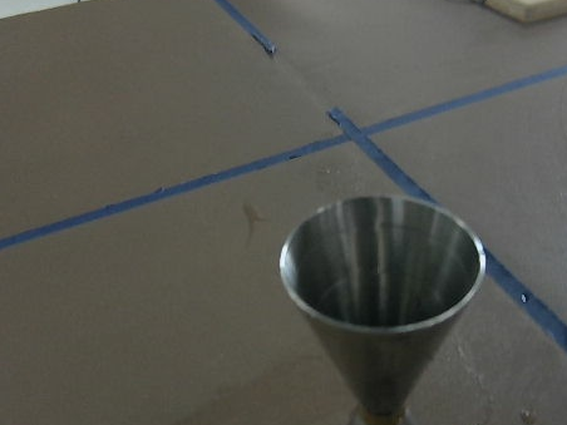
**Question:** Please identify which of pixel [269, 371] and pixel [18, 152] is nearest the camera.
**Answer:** pixel [269, 371]

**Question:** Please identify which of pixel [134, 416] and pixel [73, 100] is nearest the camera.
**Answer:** pixel [134, 416]

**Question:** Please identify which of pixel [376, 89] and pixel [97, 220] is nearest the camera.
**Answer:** pixel [97, 220]

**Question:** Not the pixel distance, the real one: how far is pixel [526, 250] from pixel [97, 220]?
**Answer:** roughly 24.4 centimeters

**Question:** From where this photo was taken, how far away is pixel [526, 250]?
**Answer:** roughly 29.1 centimeters

